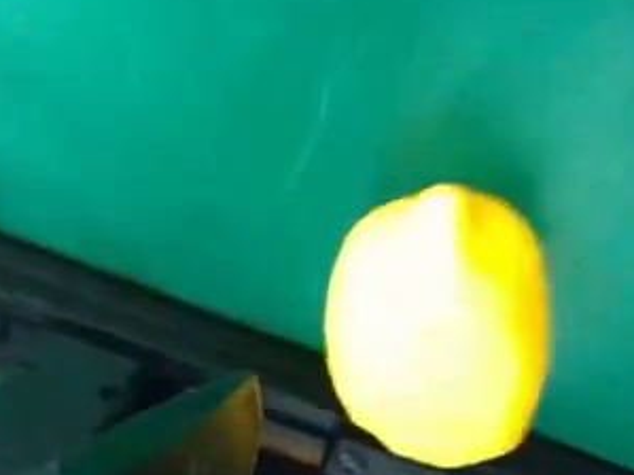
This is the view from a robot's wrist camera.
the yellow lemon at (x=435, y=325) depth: 5.0 in
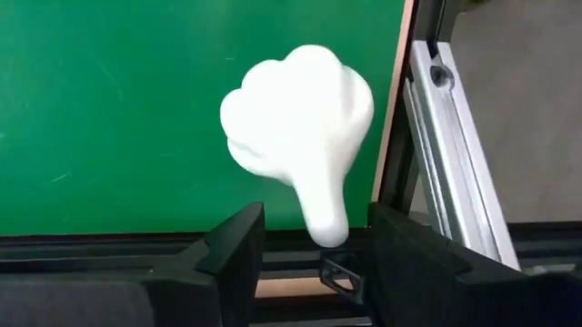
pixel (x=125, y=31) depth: 4.9 in
